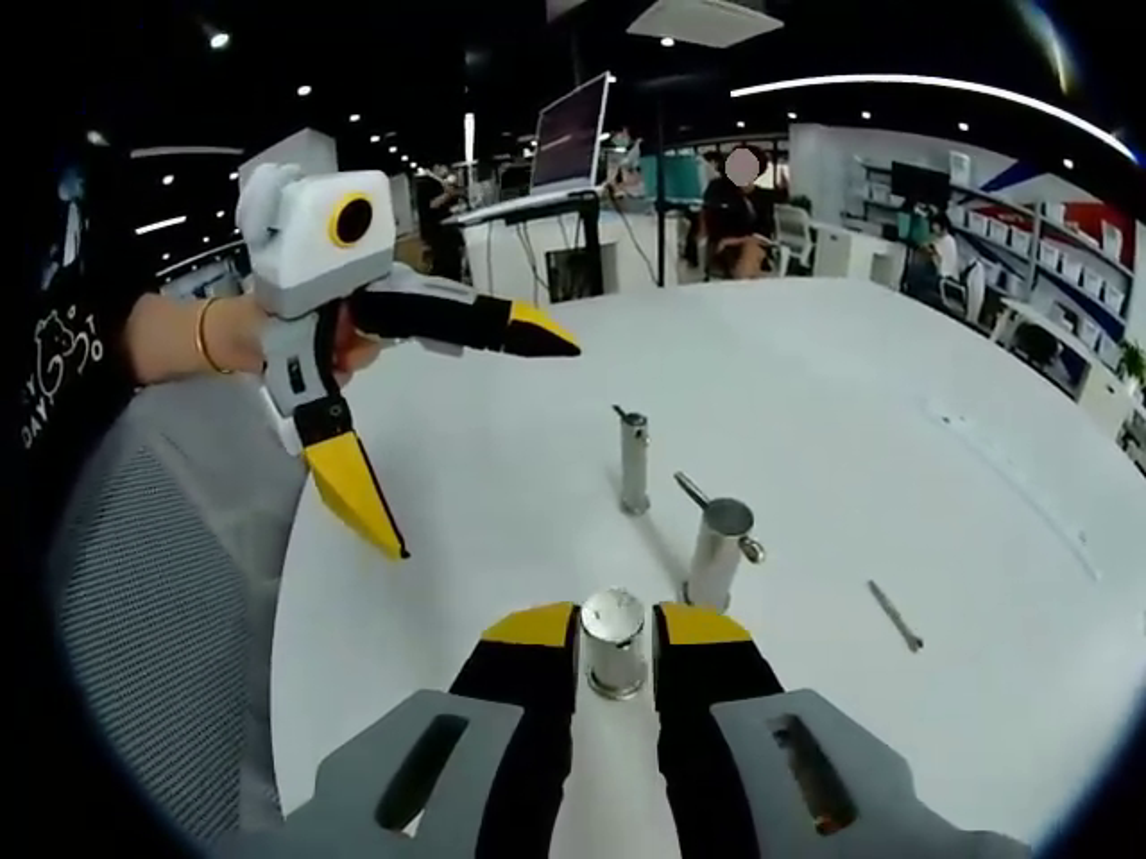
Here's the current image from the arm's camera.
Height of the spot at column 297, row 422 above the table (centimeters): 11.4
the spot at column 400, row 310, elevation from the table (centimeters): 12.2
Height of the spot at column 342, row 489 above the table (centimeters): 9.4
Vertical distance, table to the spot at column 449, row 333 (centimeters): 10.2
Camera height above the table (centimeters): 16.8
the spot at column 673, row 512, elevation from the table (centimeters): 0.0
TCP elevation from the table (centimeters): 4.3
